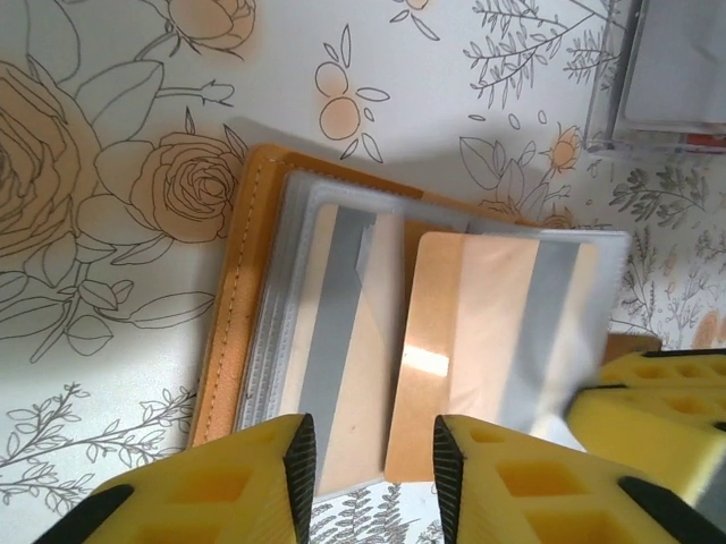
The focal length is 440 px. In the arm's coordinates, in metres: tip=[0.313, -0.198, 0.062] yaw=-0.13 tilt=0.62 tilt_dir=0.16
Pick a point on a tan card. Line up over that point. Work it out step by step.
Tan card: at (488, 340)
Where the gripper would land: (310, 376)
Error right in the picture ≈ 0.051 m
Error up in the picture ≈ 0.002 m
Picture right, in the arm's axes = (cos(yaw), sin(yaw)) = (cos(-0.13), sin(-0.13)) = (0.992, -0.130)
Picture up, in the arm's axes = (-sin(yaw), cos(yaw)) = (0.130, 0.992)
Move = error right × picture right + error up × picture up = 0.051 × (0.992, -0.130) + 0.002 × (0.130, 0.992) = (0.051, -0.005) m
Goal = tip + move = (0.313, -0.198) + (0.051, -0.005) = (0.364, -0.203) m
Distance to move = √(0.051² + (-0.005)²) = 0.051 m
Lined up to begin with (within 0.02 m)? 0.051 ≥ 0.02, so no
